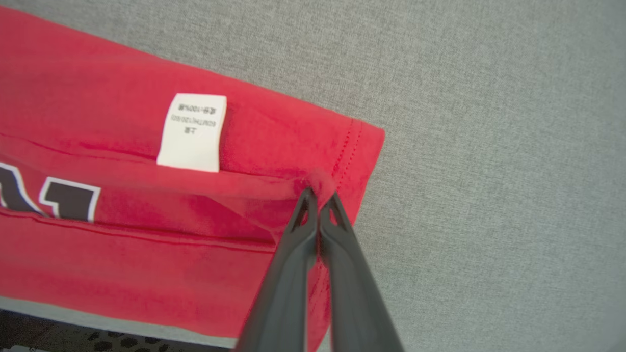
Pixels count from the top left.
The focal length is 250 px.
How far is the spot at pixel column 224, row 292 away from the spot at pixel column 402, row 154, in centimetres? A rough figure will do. 14 cm
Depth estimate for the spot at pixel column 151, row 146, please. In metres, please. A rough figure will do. 0.12 m
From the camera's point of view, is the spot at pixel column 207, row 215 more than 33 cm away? no
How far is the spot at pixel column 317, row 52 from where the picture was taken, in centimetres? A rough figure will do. 15 cm
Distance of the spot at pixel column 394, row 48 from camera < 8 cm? no
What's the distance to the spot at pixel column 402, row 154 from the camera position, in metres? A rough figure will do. 0.16 m
